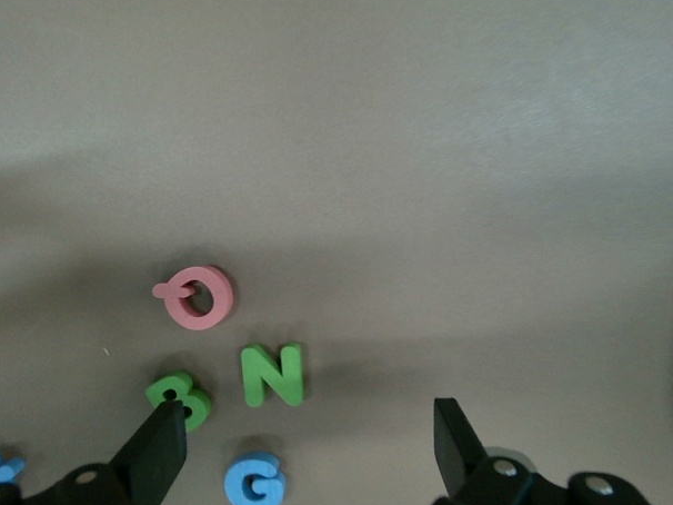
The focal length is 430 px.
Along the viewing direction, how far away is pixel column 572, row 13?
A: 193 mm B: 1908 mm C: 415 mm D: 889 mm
A: 193 mm
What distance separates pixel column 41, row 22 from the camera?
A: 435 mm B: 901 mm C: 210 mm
C: 210 mm
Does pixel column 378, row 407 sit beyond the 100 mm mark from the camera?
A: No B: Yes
B: Yes
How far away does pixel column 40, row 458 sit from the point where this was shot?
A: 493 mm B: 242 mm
B: 242 mm
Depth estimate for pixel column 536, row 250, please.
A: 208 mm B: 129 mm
A: 208 mm
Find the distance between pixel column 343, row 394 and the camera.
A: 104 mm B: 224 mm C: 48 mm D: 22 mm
B: 224 mm
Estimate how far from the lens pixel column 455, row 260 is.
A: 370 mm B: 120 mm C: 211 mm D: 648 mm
C: 211 mm
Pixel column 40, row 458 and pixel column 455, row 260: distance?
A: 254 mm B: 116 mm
A: 254 mm
